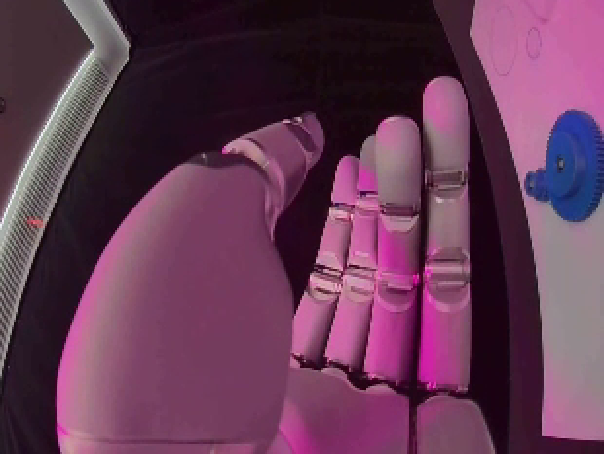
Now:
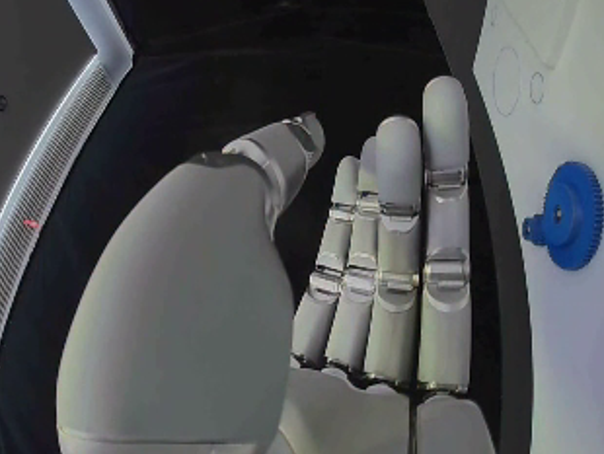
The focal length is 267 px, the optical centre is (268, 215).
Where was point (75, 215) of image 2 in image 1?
[78, 210]
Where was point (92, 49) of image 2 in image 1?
[88, 45]
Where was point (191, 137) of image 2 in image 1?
[190, 123]
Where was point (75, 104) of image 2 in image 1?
[73, 100]
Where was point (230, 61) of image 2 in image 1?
[227, 46]
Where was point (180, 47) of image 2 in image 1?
[176, 36]
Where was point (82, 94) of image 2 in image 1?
[80, 90]
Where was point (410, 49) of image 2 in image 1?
[407, 24]
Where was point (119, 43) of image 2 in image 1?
[115, 37]
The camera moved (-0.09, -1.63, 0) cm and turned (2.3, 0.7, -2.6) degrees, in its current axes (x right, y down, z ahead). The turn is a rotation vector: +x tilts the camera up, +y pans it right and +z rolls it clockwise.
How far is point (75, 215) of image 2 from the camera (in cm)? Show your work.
In image 1: (78, 210)
Lens distortion: too large to triangulate
Depth: about 104.7 cm
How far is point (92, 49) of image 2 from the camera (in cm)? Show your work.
In image 1: (88, 45)
Lens distortion: too large to triangulate
Depth: about 126.3 cm
